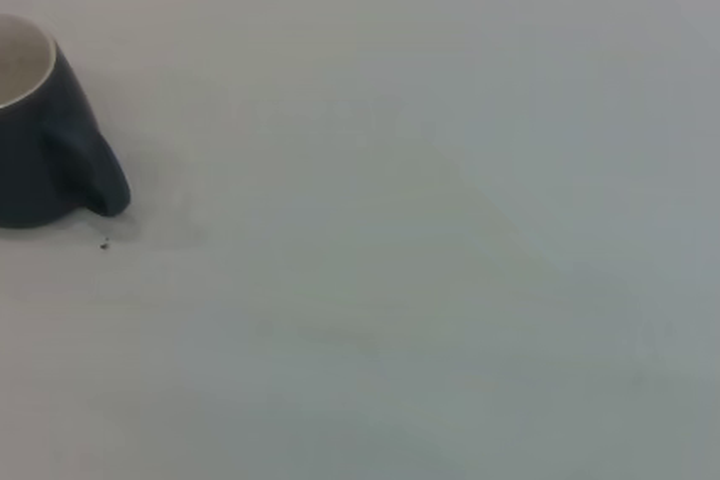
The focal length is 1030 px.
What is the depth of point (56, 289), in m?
0.563
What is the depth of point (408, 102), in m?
0.651
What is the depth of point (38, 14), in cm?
67.4
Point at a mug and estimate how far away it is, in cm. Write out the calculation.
Position in the image: (16, 149)
Edges: (27, 21), (27, 227)
Size in the image = 227 - 21 = 206 px
True size: about 10.9 cm
Distance = focal length * true size / size in the image = 1030 * 10.9 / 206 = 54.5 cm
